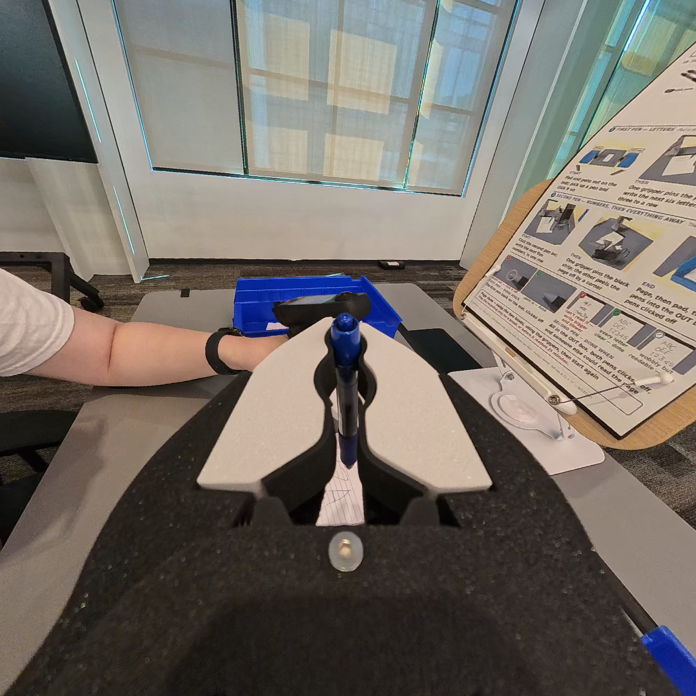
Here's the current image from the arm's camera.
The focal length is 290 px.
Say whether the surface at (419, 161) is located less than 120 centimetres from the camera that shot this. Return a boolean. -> false
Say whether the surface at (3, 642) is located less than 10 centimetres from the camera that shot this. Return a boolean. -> false
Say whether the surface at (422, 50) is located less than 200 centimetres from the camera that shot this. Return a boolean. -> false
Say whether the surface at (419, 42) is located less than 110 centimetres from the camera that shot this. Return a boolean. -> false
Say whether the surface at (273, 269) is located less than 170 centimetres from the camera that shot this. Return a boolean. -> false
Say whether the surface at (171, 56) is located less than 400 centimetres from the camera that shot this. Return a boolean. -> true
